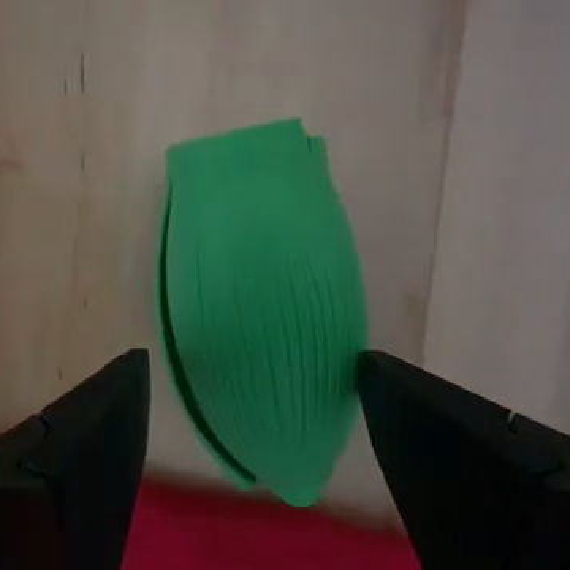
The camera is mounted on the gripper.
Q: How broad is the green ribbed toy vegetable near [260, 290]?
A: 45 mm
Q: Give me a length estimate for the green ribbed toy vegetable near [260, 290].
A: 87 mm
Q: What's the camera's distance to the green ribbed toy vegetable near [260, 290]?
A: 107 mm
